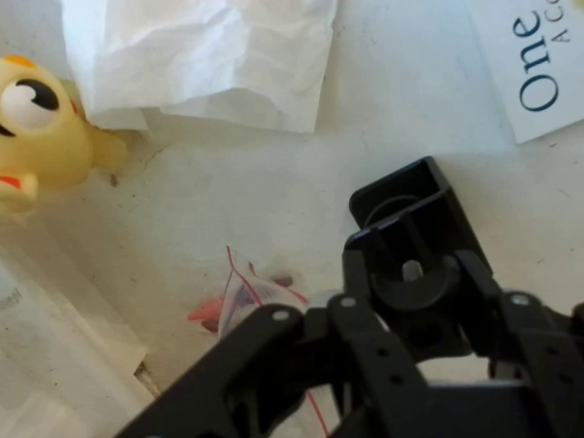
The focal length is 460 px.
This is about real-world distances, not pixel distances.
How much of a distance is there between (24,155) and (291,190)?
132 mm

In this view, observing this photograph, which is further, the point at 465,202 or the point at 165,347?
the point at 165,347

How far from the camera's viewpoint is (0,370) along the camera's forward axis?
0.234 m

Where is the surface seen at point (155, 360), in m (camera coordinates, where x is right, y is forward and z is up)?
(-0.093, 0.322, -0.097)

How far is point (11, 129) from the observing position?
173 millimetres

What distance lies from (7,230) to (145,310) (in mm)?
102

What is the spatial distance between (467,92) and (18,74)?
0.202 metres

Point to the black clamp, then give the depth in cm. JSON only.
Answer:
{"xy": [455, 227], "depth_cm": 18.6}

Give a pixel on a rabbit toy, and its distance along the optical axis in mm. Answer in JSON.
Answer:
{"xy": [60, 149], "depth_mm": 188}

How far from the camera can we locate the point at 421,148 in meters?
0.248

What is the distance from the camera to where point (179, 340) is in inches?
12.32

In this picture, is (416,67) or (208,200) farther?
(208,200)

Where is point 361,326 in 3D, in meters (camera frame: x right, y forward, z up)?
(0.017, 0.113, -0.027)

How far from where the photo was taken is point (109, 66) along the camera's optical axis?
0.188 m

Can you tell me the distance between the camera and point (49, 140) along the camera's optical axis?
18.3cm

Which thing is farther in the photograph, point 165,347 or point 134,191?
point 165,347

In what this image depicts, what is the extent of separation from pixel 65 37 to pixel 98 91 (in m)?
0.034

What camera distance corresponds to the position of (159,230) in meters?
0.285

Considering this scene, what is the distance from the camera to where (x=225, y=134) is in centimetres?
25.8
